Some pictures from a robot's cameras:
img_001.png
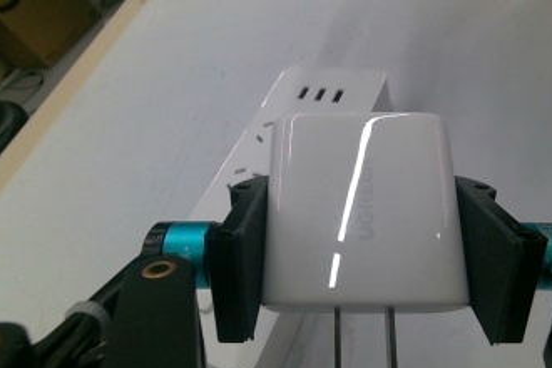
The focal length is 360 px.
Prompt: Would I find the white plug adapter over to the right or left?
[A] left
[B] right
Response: B

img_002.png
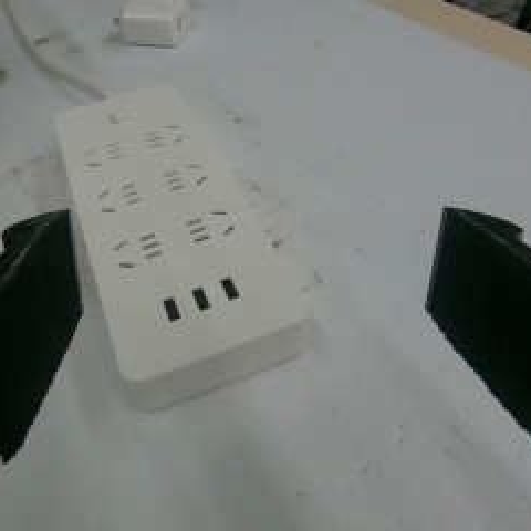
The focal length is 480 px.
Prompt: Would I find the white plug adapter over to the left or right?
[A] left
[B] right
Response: A

